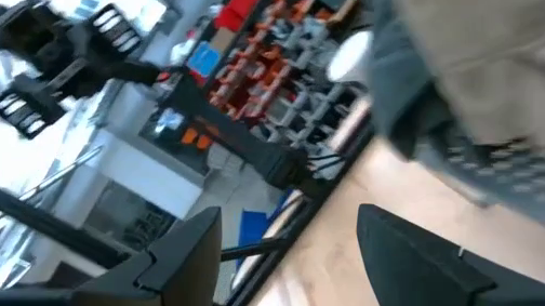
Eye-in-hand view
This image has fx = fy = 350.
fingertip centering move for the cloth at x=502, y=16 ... right: 0.090 m; up: 0.061 m
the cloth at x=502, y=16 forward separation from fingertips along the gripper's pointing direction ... 0.055 m
